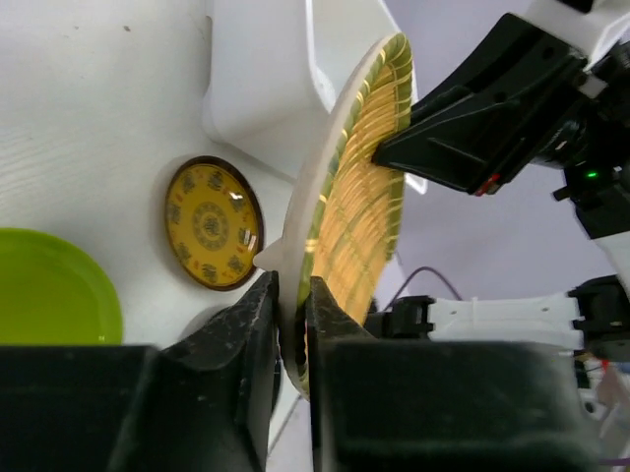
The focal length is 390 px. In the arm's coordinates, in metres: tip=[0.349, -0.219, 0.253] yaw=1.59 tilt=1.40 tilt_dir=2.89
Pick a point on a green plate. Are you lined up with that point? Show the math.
Green plate: pixel (57, 297)
Spot straight below the gripper: (22, 326)
Error right in the image ≈ 0.016 m
Error up in the image ≈ 0.024 m
Image right, in the arm's axes = (cos(yaw), sin(yaw)) = (cos(1.59), sin(1.59)) = (-0.019, 1.000)
Image up, in the arm's axes = (-sin(yaw), cos(yaw)) = (-1.000, -0.019)
Move = error right * image right + error up * image up = 0.016 * (-0.019, 1.000) + 0.024 * (-1.000, -0.019) = (-0.024, 0.016) m
Target = tip + move = (0.349, -0.219) + (-0.024, 0.016) = (0.325, -0.203) m
Distance to move = sqrt((-0.024)^2 + 0.016^2) = 0.029 m
Lined up (within 0.02 m)? 0.029 >= 0.02, so no
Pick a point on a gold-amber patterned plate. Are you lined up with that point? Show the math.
Gold-amber patterned plate: pixel (215, 228)
Spot straight below the gripper: (22, 326)
Error right in the image ≈ 0.165 m
Error up in the image ≈ 0.132 m
Image right, in the arm's axes = (cos(yaw), sin(yaw)) = (cos(1.59), sin(1.59)) = (-0.019, 1.000)
Image up, in the arm's axes = (-sin(yaw), cos(yaw)) = (-1.000, -0.019)
Move = error right * image right + error up * image up = 0.165 * (-0.019, 1.000) + 0.132 * (-1.000, -0.019) = (-0.135, 0.162) m
Target = tip + move = (0.349, -0.219) + (-0.135, 0.162) = (0.214, -0.057) m
Distance to move = sqrt((-0.135)^2 + 0.162^2) = 0.211 m
Lined up (within 0.02 m)? 0.211 >= 0.02, so no
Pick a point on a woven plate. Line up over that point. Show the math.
Woven plate: pixel (342, 223)
Spot straight below the gripper: (22, 326)
Error right in the image ≈ 0.055 m
Error up in the image ≈ 0.047 m
Image right, in the arm's axes = (cos(yaw), sin(yaw)) = (cos(1.59), sin(1.59)) = (-0.019, 1.000)
Image up, in the arm's axes = (-sin(yaw), cos(yaw)) = (-1.000, -0.019)
Move = error right * image right + error up * image up = 0.055 * (-0.019, 1.000) + 0.047 * (-1.000, -0.019) = (-0.048, 0.054) m
Target = tip + move = (0.349, -0.219) + (-0.048, 0.054) = (0.301, -0.165) m
Distance to move = sqrt((-0.048)^2 + 0.054^2) = 0.072 m
Lined up before the move (within 0.02 m)? 0.072 >= 0.02, so no
